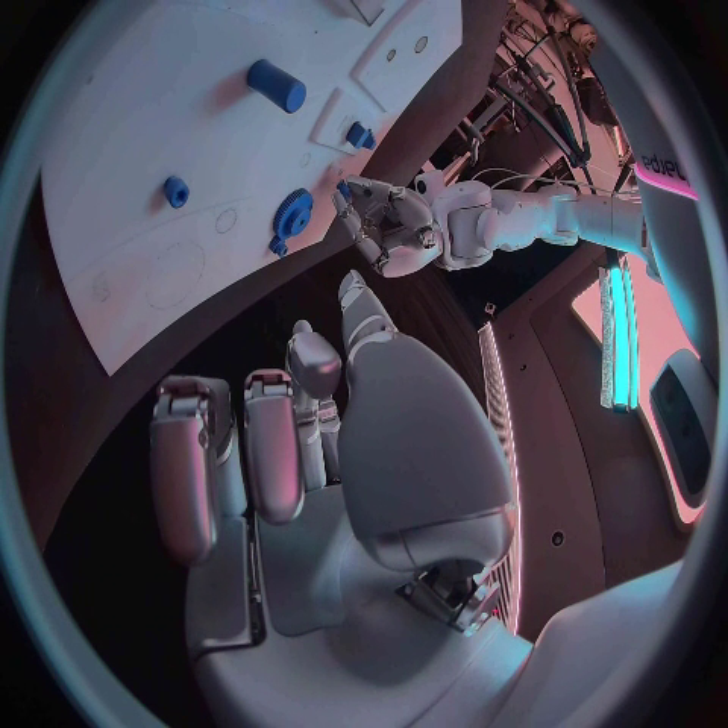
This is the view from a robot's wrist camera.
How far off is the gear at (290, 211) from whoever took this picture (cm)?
21.1 cm

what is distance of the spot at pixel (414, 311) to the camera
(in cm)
147.6 cm

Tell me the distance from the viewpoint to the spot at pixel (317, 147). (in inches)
6.8 in

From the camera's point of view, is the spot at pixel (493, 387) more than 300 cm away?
no

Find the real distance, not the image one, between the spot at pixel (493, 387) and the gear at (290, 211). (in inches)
85.8 in

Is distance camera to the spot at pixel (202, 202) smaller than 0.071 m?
no

